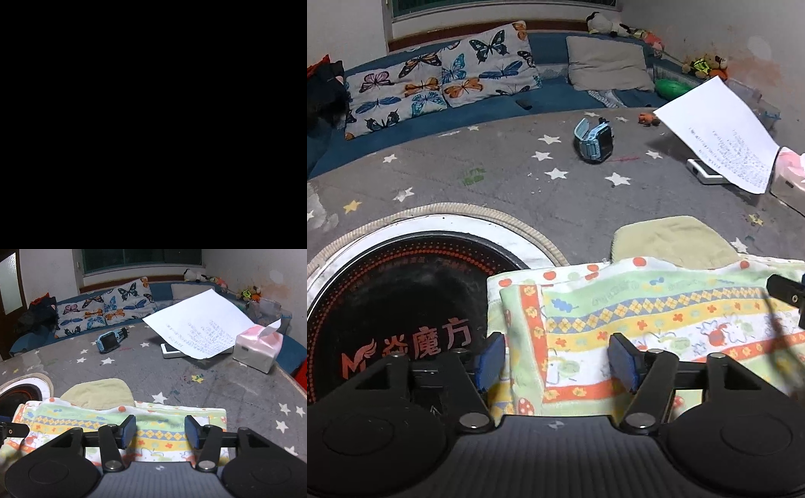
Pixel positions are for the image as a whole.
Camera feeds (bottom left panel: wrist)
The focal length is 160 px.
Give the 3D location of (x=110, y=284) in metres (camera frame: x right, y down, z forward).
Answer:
(-0.603, -1.243, 1.909)

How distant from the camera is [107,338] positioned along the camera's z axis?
35.3 centimetres

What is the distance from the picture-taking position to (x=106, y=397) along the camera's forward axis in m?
0.213

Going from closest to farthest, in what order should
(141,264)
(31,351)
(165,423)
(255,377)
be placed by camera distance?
(165,423), (255,377), (31,351), (141,264)

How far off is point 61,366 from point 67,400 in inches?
6.14

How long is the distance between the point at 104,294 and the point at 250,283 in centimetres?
176.9

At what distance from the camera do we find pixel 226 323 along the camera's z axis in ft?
1.205

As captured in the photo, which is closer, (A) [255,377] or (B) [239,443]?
(B) [239,443]

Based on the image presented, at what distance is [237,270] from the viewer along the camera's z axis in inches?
62.56

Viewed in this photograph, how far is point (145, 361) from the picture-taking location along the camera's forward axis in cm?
31.3

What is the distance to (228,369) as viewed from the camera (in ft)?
0.895

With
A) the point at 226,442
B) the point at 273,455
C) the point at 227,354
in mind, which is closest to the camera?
the point at 273,455

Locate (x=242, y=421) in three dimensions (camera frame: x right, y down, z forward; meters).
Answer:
(0.118, 0.063, 0.180)

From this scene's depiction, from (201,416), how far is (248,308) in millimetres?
1697

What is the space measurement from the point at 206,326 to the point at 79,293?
6.736 feet

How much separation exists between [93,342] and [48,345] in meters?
0.195

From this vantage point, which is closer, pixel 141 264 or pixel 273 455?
pixel 273 455

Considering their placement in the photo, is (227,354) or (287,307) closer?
(227,354)

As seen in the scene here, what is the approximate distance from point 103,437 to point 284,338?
168.2 centimetres

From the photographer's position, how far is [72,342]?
0.451m

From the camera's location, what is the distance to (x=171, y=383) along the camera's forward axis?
254 millimetres

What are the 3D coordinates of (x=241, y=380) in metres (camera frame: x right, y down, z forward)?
(0.153, 0.011, 0.247)

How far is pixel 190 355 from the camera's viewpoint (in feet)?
0.958
